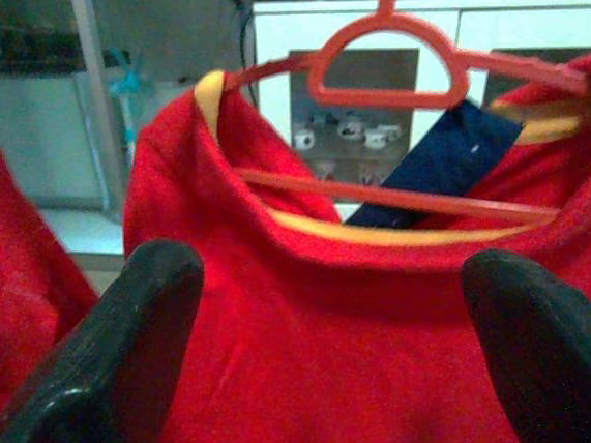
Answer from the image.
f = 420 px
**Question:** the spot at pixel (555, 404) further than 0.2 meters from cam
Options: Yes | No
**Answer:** No

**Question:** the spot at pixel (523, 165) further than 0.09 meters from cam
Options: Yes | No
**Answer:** Yes

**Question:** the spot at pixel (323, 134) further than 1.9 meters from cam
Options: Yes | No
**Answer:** No

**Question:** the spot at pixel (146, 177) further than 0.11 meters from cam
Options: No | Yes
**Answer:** Yes

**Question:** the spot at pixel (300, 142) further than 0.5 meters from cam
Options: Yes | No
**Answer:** Yes

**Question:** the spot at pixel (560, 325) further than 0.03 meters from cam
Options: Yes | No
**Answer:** Yes

